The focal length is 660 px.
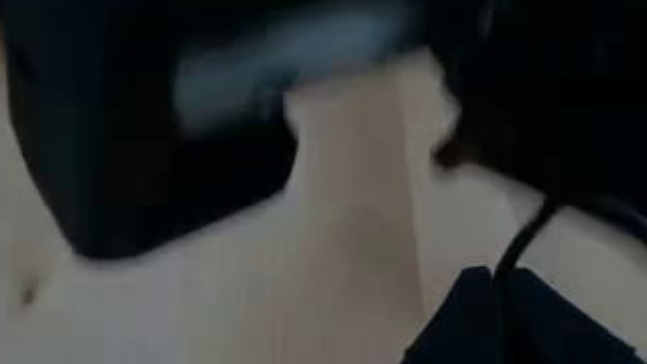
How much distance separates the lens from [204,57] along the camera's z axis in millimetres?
66

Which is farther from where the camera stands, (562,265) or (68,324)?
(562,265)

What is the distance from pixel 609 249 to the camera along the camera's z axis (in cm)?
25.9

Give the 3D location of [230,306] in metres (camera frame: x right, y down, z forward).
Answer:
(-0.030, 0.043, 0.237)

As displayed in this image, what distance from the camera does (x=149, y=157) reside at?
7.2cm

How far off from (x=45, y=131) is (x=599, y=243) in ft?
0.770

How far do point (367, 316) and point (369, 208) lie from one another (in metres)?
0.049

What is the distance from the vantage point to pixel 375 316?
9.26 inches

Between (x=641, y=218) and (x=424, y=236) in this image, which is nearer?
(x=641, y=218)

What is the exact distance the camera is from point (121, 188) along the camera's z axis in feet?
0.244

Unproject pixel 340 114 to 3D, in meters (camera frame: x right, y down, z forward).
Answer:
(0.009, -0.030, 0.304)

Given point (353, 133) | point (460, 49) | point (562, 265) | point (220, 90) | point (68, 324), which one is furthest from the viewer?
point (353, 133)

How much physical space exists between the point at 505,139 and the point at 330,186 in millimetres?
168

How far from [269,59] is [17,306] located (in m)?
0.193

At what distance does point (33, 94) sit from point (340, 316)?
17.3 centimetres

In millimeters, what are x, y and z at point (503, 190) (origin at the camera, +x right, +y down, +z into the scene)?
(78, 4, 278)

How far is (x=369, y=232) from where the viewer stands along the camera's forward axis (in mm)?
260

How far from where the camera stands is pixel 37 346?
22.6 cm

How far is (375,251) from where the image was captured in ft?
0.834

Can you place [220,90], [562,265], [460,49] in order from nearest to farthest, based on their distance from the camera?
[220,90] → [460,49] → [562,265]

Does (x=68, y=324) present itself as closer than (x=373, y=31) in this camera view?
No

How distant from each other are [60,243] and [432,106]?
165 mm

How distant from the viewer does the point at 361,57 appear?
0.282 feet
